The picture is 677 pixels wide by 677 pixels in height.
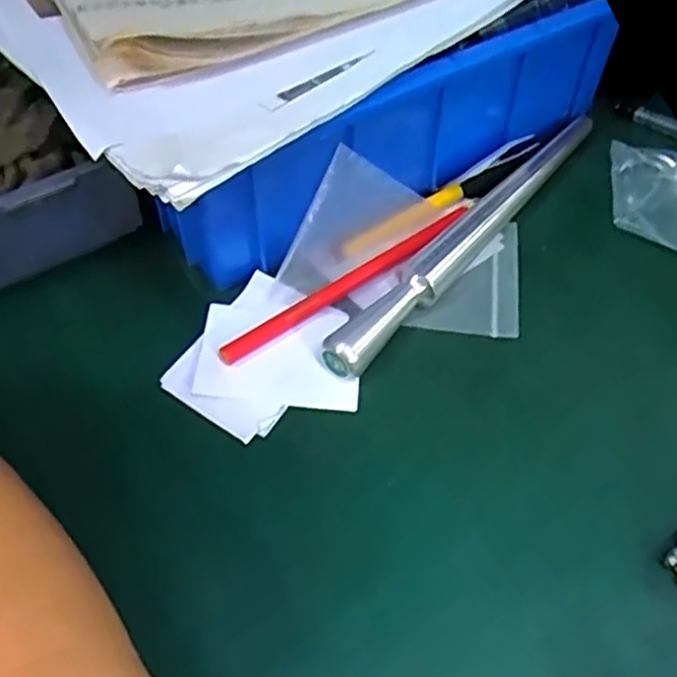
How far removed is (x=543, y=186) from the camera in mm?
394

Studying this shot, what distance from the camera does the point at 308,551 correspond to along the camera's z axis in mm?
277

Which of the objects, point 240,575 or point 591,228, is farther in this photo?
point 591,228

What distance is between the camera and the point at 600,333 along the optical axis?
0.34m

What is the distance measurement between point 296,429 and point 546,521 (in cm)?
11.1

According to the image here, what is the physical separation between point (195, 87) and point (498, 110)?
0.16m

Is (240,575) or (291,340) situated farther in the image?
(291,340)

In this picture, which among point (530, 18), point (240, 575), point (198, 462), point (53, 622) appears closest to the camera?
point (53, 622)

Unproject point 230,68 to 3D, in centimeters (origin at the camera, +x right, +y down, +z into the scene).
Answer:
(-4.9, -12.1, 31.5)

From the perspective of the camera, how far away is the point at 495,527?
281mm

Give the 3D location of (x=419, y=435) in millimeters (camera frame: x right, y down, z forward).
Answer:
(35, 42, 305)

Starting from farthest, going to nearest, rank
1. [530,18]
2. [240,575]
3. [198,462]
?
1. [530,18]
2. [198,462]
3. [240,575]

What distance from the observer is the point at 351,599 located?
26.5 cm

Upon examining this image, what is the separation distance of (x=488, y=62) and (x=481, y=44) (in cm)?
1.2

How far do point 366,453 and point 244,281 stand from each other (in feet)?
0.36

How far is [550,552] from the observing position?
0.901 ft

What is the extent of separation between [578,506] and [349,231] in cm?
17.0

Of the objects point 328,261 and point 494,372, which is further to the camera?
point 328,261

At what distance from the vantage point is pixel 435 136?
361 mm

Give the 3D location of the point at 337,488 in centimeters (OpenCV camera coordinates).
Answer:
(0.0, 6.2, 29.2)

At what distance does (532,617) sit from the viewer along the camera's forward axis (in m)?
0.26

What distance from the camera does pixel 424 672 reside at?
0.25 metres

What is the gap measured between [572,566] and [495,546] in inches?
1.18
